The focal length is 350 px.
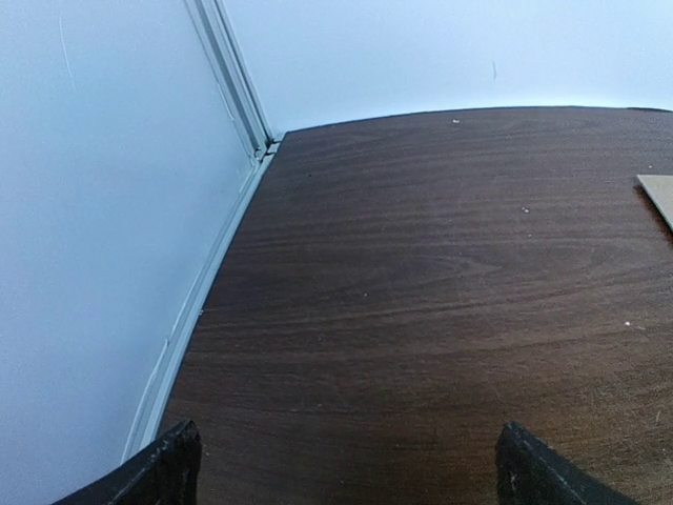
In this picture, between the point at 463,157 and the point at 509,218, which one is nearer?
the point at 509,218

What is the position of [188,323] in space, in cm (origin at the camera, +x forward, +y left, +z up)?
(25.7, 12.3, -4.7)

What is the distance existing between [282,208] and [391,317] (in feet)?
0.493

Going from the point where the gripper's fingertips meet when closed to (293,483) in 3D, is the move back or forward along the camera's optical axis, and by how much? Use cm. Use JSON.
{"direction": "forward", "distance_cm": 5.3}

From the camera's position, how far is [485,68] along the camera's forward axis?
351mm

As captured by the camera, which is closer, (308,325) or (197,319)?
(308,325)

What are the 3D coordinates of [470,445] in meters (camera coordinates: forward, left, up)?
(0.141, -0.057, -0.084)

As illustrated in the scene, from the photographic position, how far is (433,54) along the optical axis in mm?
350

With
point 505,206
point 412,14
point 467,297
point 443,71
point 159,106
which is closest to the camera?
point 467,297

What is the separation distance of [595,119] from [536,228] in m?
0.216

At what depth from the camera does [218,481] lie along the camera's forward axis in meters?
0.152

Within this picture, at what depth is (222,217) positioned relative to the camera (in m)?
0.367

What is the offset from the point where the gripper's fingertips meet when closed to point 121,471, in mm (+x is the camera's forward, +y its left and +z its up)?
(-33, 52, 6)

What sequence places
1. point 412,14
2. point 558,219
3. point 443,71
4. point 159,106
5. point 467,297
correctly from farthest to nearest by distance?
point 443,71 → point 412,14 → point 159,106 → point 558,219 → point 467,297

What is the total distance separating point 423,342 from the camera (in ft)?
0.608

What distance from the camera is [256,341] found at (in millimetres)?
211

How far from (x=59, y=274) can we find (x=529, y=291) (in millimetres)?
290

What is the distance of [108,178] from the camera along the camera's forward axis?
218 millimetres

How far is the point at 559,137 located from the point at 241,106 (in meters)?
0.365

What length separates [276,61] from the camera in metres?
0.375

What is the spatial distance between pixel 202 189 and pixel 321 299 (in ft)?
0.646

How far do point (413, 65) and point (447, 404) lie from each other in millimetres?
363

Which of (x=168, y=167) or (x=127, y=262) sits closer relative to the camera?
(x=127, y=262)

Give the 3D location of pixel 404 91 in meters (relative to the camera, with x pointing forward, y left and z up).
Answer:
(0.388, -0.070, 0.207)

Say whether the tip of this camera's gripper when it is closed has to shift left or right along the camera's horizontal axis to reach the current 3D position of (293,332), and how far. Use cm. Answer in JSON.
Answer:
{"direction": "left", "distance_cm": 3.2}

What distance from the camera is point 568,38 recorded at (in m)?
0.299

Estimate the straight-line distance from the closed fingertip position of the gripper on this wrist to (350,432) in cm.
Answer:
7.3
